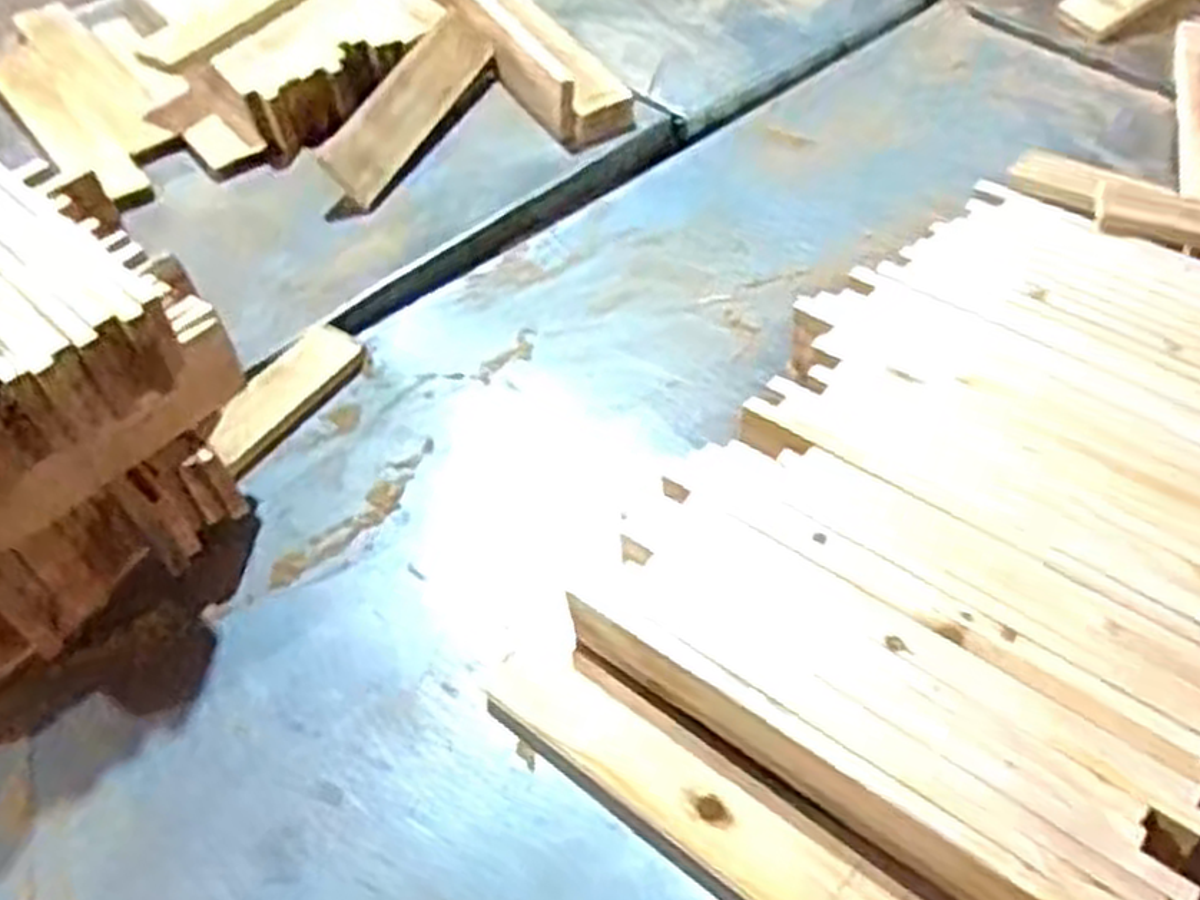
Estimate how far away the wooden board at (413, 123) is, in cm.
138.3
